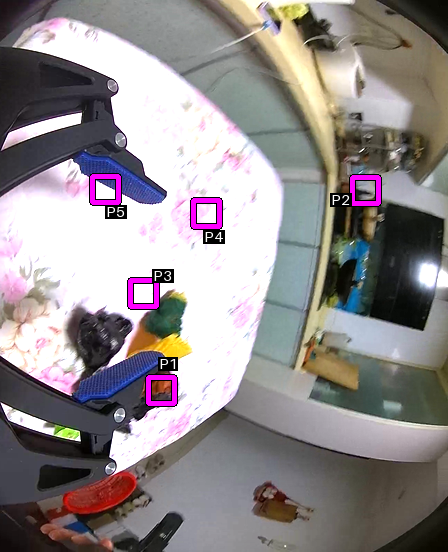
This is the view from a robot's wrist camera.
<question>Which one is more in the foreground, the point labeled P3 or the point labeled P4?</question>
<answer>the point labeled P3</answer>
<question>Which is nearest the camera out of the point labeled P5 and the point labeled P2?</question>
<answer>the point labeled P5</answer>
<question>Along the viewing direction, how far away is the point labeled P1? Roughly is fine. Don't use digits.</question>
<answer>two hundred twenty-six millimetres</answer>
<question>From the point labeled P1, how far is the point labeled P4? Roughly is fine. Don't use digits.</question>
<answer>two hundred fifty-four millimetres</answer>
